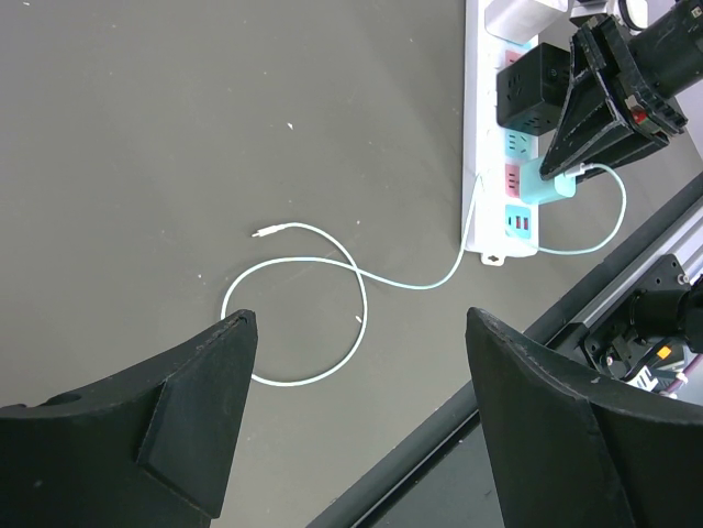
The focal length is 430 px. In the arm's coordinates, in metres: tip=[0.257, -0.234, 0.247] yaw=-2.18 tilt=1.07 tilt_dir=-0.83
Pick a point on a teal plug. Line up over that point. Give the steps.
Teal plug: at (538, 191)
Going straight down, the gripper lands at: (263, 328)
Gap right in the picture ≈ 0.243 m
Gap up in the picture ≈ 0.127 m
Picture right, in the arm's axes = (cos(yaw), sin(yaw)) = (cos(-2.18), sin(-2.18)) = (-0.572, -0.820)
Picture up, in the arm's axes = (-sin(yaw), cos(yaw)) = (0.820, -0.572)
Move = gap right × picture right + gap up × picture up = 0.243 × (-0.572, -0.820) + 0.127 × (0.820, -0.572) = (-0.035, -0.272) m
New position = tip + move = (0.257, -0.234) + (-0.035, -0.272) = (0.222, -0.506) m
Length of the move = √((-0.035)² + (-0.272)²) = 0.274 m
Lined up to begin with (within 0.02 m)? 0.274 ≥ 0.02, so no
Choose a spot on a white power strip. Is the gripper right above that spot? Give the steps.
White power strip: at (497, 151)
Going straight down, the gripper lands at: (263, 328)
Gap right in the picture ≈ 0.221 m
Gap up in the picture ≈ 0.176 m
Picture right, in the arm's axes = (cos(yaw), sin(yaw)) = (cos(-2.18), sin(-2.18)) = (-0.572, -0.820)
Picture up, in the arm's axes = (-sin(yaw), cos(yaw)) = (0.820, -0.572)
Move = gap right × picture right + gap up × picture up = 0.221 × (-0.572, -0.820) + 0.176 × (0.820, -0.572) = (0.018, -0.282) m
New position = tip + move = (0.257, -0.234) + (0.018, -0.282) = (0.275, -0.516) m
Length of the move = √(0.018² + (-0.282)²) = 0.283 m
Lined up (within 0.02 m)? 0.283 ≥ 0.02, so no
